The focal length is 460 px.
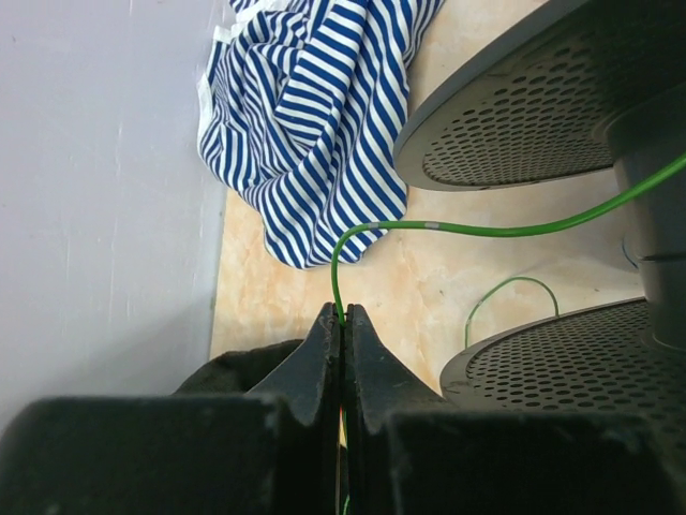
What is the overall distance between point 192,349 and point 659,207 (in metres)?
0.48

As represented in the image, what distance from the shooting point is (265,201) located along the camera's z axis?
1.096 feet

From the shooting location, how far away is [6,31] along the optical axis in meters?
0.33

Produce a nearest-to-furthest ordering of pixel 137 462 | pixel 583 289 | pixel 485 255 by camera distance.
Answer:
pixel 137 462, pixel 583 289, pixel 485 255

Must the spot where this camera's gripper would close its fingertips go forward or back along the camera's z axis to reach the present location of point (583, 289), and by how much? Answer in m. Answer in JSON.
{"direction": "forward", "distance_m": 0.092}

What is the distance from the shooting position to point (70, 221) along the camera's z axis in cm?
39.4

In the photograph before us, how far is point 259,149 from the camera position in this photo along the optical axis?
1.238 feet

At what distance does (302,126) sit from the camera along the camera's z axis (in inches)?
12.45

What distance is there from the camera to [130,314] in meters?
0.45

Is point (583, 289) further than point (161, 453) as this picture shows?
Yes

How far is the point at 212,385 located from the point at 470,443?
39.0 centimetres

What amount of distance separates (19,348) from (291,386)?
1.351 ft

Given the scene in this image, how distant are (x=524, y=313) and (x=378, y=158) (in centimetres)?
12.6

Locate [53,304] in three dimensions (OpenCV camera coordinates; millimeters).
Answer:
(-253, 41, 402)

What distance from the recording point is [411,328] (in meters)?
0.32

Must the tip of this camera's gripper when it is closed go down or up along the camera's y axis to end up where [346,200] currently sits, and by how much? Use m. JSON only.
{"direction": "up", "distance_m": 0.057}

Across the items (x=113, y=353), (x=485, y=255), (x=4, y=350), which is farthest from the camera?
(x=113, y=353)

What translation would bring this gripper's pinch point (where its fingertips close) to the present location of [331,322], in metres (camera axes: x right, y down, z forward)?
(-0.004, -0.002, -0.022)

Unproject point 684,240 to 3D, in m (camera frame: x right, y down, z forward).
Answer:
(0.082, -0.004, 0.110)

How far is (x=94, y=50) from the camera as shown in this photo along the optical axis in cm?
37.2

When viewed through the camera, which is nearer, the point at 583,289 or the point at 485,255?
the point at 583,289

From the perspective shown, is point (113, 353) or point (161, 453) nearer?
point (161, 453)

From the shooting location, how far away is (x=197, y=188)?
466mm

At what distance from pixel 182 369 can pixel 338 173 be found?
12.41 inches

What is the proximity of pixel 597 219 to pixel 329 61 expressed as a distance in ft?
0.59

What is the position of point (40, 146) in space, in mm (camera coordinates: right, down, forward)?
(-240, -88, 364)

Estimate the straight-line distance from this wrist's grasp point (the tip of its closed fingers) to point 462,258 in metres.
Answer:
0.16
